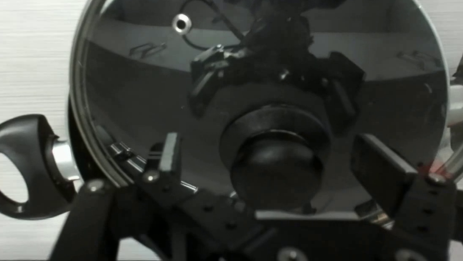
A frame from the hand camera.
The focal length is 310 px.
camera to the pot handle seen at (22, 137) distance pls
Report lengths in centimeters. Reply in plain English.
The pot handle seen at (22, 137) lies at roughly 21.4 cm from the camera.
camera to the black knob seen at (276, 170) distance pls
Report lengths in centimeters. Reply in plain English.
The black knob seen at (276, 170) lies at roughly 14.3 cm from the camera.
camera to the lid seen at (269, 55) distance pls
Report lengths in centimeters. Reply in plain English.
The lid seen at (269, 55) lies at roughly 15.4 cm from the camera.
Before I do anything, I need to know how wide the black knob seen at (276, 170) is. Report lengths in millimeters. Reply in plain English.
The span of the black knob seen at (276, 170) from edge to edge is 42 mm.
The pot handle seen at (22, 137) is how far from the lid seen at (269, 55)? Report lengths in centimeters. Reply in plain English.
The actual distance between the lid seen at (269, 55) and the pot handle seen at (22, 137) is close to 17.5 cm.
